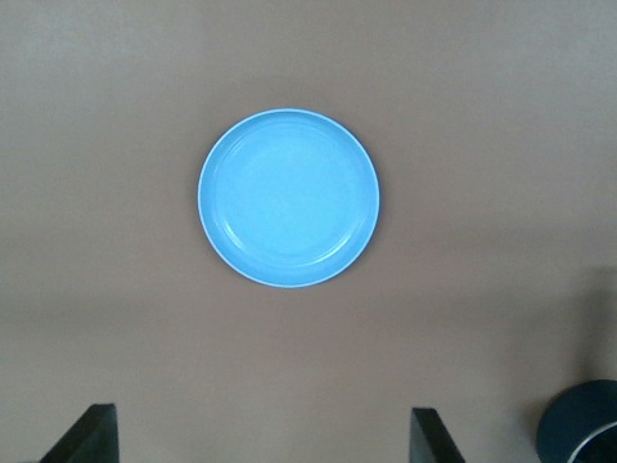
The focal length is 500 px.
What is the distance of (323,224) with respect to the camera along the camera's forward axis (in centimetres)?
57.3

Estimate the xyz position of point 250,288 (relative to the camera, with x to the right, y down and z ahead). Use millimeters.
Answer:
(-71, 69, 599)

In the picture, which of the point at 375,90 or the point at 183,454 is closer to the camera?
the point at 375,90

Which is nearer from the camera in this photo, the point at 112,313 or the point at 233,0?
the point at 233,0

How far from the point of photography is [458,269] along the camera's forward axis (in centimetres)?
59.1

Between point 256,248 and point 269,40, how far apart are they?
0.23 metres

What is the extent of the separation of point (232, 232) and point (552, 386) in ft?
1.46

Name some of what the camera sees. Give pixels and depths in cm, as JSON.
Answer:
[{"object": "blue plate", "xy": [288, 197], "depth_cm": 56.7}]

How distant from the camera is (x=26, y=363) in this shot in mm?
625

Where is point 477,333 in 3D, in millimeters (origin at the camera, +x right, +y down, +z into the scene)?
(207, 126, 610)

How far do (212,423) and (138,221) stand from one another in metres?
0.28

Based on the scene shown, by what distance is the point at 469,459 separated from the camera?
65.3cm

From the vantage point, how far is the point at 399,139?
556mm

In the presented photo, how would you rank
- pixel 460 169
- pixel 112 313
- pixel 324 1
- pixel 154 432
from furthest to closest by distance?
pixel 154 432 → pixel 112 313 → pixel 460 169 → pixel 324 1

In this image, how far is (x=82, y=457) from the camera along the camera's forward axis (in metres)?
0.12

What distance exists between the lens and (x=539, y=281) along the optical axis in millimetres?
593

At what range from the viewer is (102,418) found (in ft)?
0.45

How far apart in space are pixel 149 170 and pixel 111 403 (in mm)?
311
